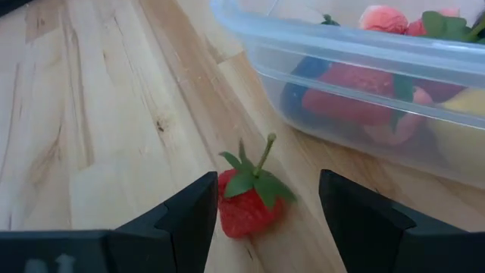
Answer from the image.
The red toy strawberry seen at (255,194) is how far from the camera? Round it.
0.12 m
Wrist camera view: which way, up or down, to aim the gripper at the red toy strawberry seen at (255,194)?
down
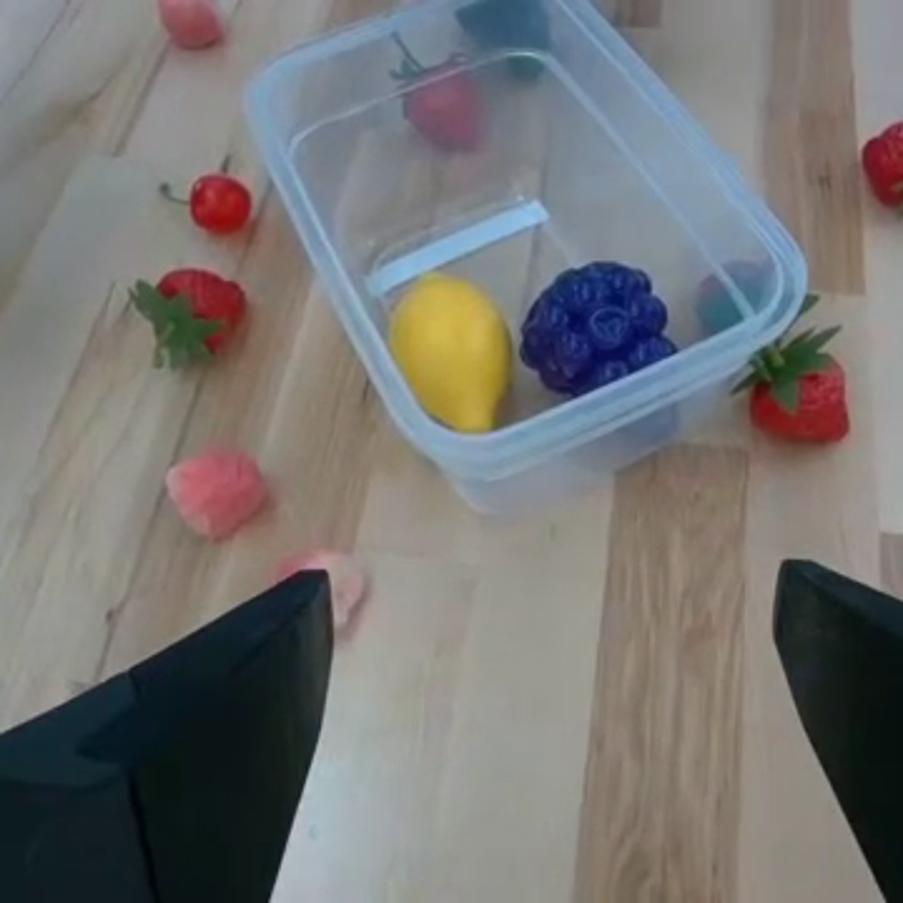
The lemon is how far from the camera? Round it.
0.28 m
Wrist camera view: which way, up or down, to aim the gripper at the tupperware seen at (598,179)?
up
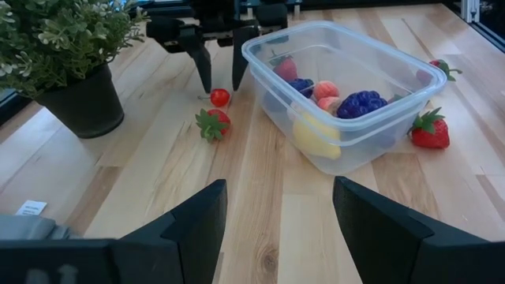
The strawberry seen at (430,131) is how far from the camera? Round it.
0.25 m
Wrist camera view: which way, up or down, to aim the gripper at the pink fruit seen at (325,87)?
up
